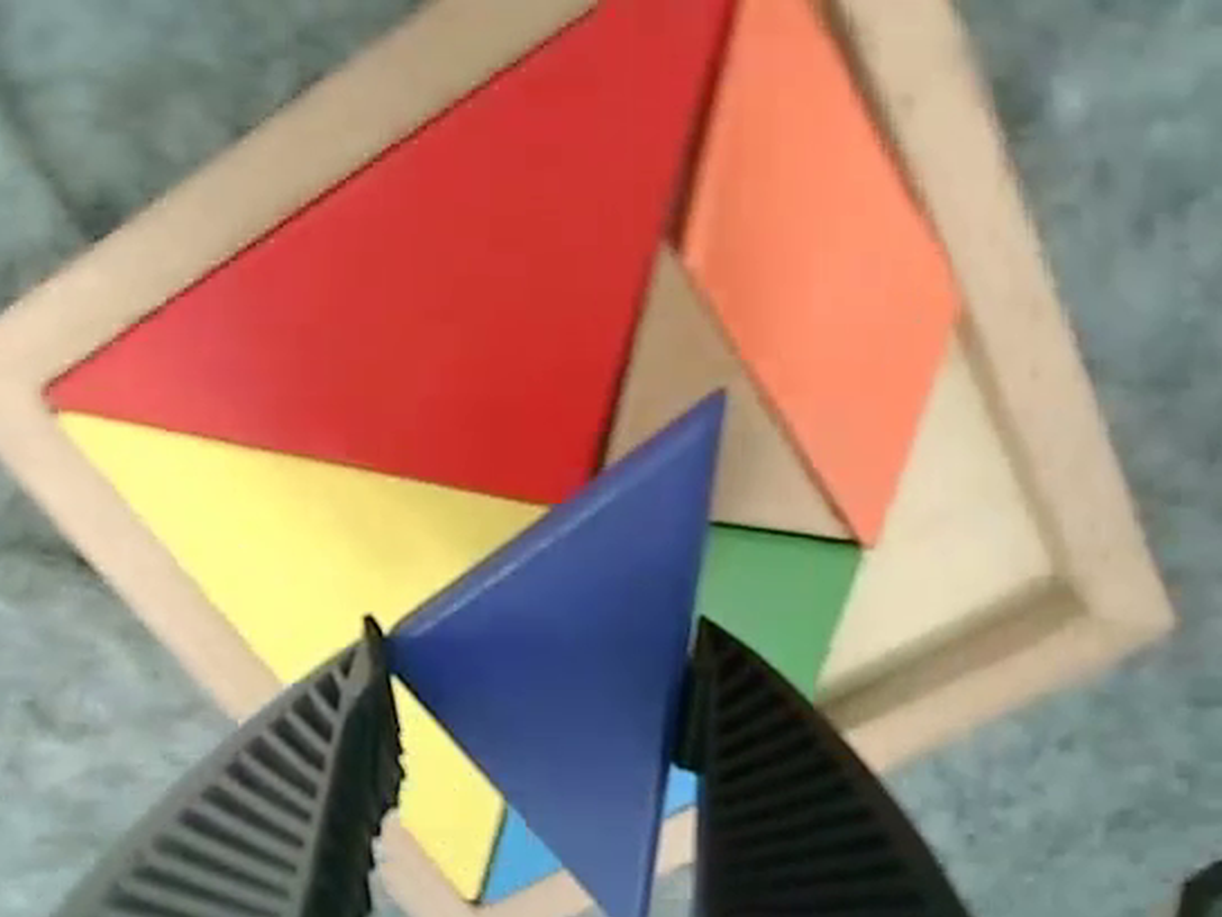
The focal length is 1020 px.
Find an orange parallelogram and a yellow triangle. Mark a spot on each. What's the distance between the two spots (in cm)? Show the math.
Orange parallelogram: at (818, 250), depth: about 10.9 cm
Yellow triangle: at (281, 542), depth: about 12.4 cm
Difference across the image: about 6.8 cm
Depth difference = 12.4 - 10.9 = 1.5 cm
Distance = sqrt(difference across the image^2 + depth difference^2) = sqrt(6.8^2 + 1.5^2) = 7.0 cm
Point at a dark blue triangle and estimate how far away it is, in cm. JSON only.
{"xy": [571, 652], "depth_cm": 11.5}
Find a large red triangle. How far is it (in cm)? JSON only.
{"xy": [439, 270], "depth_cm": 10.9}
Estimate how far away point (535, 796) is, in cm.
12.3
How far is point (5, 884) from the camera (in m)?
0.16
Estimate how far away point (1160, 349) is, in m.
0.12
